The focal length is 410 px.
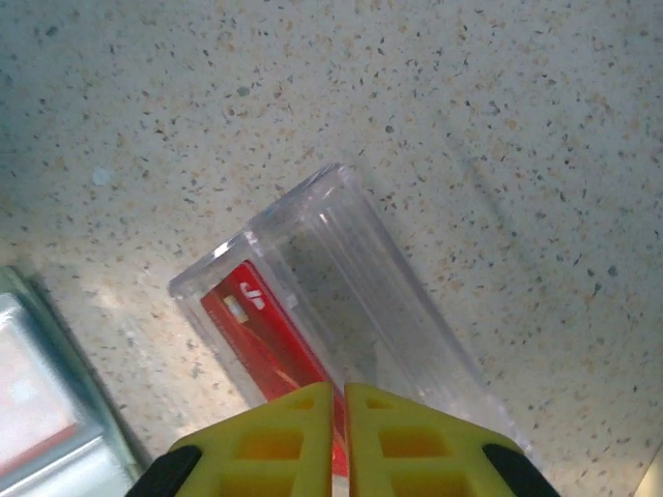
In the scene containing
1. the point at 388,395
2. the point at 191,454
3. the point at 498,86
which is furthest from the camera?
the point at 498,86

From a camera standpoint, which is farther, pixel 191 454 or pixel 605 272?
pixel 605 272

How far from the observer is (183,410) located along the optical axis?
6.96 inches

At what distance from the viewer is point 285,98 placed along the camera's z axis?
168 millimetres

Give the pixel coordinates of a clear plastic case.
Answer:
[363,280]

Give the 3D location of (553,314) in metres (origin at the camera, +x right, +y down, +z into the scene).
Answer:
(0.093, 0.026, 0.169)

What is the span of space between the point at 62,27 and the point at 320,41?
0.109 m

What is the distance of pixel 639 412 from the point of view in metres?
0.170

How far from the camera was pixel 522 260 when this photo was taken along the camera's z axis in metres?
0.168

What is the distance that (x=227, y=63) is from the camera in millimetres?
168

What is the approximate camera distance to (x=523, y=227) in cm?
16.7

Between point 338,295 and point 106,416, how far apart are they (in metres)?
0.115

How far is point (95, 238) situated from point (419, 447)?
0.161 metres

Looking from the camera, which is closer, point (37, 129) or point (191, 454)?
point (191, 454)

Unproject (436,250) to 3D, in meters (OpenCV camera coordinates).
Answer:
(0.043, -0.001, 0.169)

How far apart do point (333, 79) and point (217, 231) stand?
0.080m

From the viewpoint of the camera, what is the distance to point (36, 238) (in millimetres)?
175

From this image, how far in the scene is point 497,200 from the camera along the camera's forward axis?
0.167 meters
